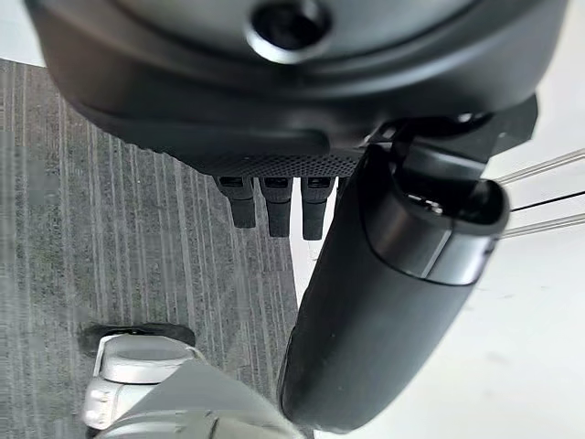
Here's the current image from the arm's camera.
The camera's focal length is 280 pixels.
Could you estimate how far the spot at (126, 214) is from the camera (mm)? Reply in plain English.
Answer: Estimated at 541 millimetres.
Could you estimate how far the spot at (50, 380) is from the camera (mm)? Reply in plain English.
Answer: Estimated at 450 millimetres.
Could you estimate how far the spot at (336, 131) is from the camera (mm)? Reply in plain English.
Answer: Estimated at 59 millimetres.
Could you estimate how far the spot at (118, 127) is from the camera (mm)? Reply in plain English.
Answer: Estimated at 60 millimetres.
Could you estimate how far the spot at (52, 326) is from the camera (mm)? Reply in plain English.
Answer: Estimated at 464 millimetres.
